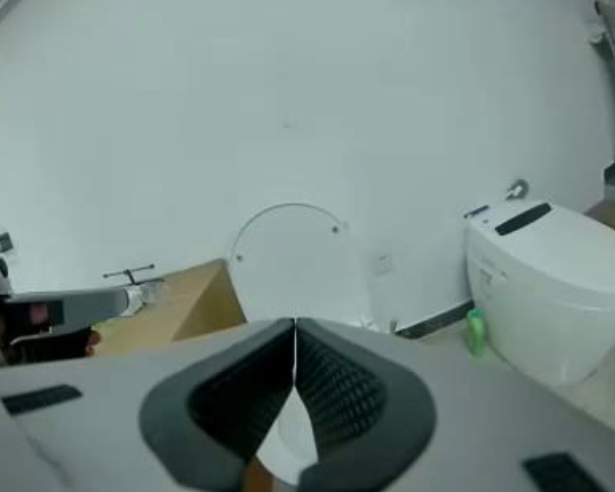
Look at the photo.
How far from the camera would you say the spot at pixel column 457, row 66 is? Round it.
~72 centimeters
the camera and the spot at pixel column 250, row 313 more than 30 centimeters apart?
yes
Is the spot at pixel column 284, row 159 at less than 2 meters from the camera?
yes
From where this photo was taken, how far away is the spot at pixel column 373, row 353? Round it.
~8 centimeters
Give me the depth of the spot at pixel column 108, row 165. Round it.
~75 centimeters
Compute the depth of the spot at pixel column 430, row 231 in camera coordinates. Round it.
~94 centimeters
